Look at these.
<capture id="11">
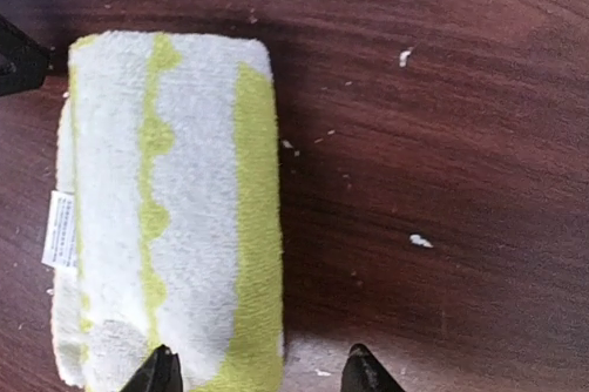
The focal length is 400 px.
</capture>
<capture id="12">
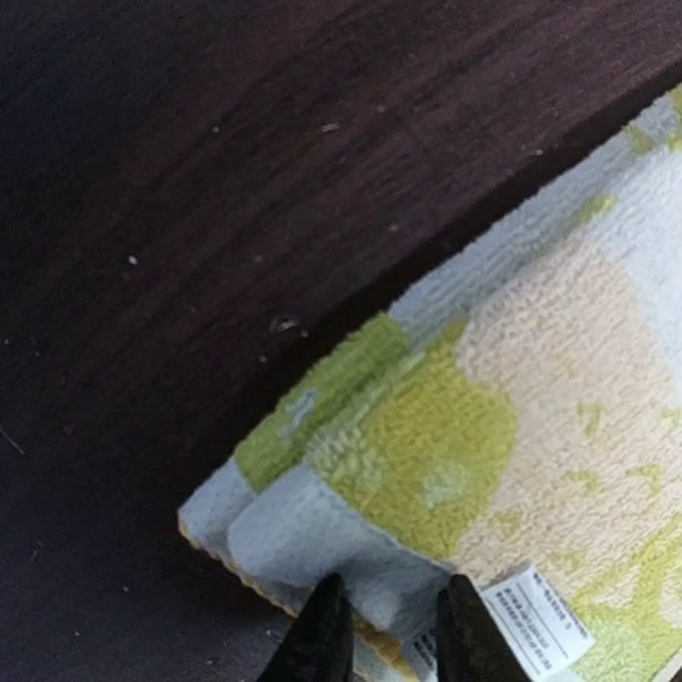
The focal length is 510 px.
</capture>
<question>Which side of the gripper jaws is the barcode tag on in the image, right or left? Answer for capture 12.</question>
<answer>Right</answer>
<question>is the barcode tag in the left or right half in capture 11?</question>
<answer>Left</answer>
